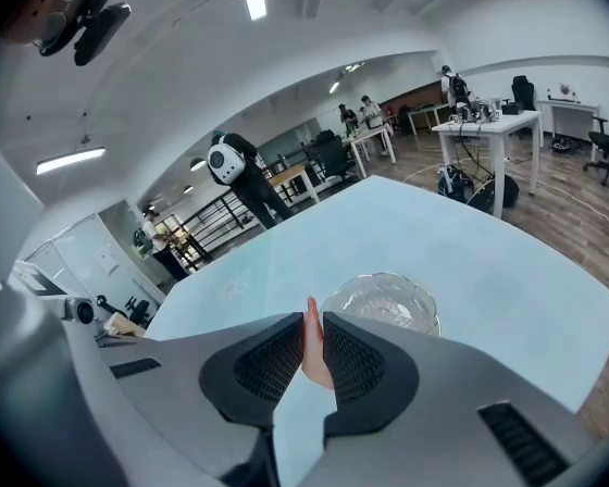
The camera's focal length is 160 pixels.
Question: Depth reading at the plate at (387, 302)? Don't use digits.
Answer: twenty-one centimetres

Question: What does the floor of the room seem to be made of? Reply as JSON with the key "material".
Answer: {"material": "wood or wood-look planks"}

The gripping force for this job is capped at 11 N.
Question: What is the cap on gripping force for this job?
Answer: The gripping force is capped at 11 N.

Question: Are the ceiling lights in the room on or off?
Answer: The ceiling lights are on.

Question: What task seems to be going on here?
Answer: The gripper seems to be moving a thin orange-pink item to or from the clear scalloped dish on the table.

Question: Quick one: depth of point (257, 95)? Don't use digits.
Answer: two hundred fourteen centimetres

